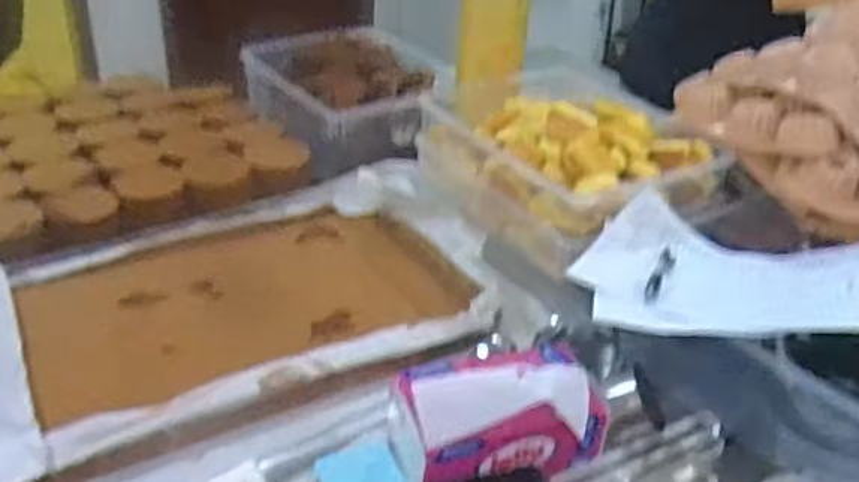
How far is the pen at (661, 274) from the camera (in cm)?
93.6
